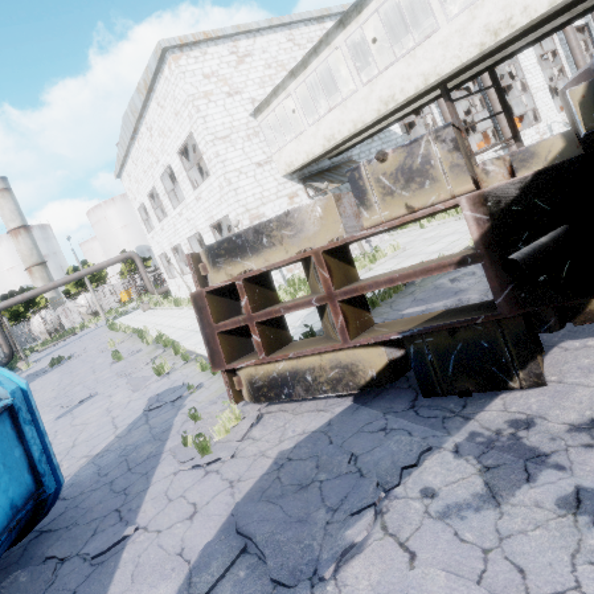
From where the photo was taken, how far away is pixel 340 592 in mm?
3600

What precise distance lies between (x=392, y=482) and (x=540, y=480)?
49.9 inches

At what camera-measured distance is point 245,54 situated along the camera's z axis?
17.7 metres

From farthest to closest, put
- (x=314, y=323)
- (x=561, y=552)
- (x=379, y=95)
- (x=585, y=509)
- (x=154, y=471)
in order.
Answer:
(x=379, y=95) > (x=314, y=323) > (x=154, y=471) > (x=585, y=509) > (x=561, y=552)

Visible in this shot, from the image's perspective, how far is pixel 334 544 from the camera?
4.04 metres

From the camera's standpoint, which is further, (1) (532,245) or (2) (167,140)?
(2) (167,140)

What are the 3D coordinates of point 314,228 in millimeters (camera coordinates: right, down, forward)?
(221, -1020, 6103)

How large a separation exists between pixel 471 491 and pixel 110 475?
578cm

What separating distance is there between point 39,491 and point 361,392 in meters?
4.80

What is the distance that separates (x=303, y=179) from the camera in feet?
61.8

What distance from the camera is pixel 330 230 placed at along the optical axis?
6.10 meters

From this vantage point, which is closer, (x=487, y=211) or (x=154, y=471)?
(x=487, y=211)

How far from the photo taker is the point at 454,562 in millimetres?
3495

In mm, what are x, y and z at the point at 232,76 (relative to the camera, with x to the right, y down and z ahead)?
(-2861, -9679, 17397)

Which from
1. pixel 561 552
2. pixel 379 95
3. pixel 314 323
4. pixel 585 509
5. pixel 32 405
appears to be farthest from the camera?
pixel 379 95

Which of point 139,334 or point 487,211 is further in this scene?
point 139,334

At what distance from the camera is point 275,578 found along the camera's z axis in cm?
385

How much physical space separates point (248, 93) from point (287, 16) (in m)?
4.51

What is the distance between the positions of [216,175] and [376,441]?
14.8 meters

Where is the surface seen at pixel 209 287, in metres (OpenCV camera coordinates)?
(-1.48, -0.18, 6.96)

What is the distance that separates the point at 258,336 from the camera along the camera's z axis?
6647mm

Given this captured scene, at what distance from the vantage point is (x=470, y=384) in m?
5.43

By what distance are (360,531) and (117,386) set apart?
36.6 ft
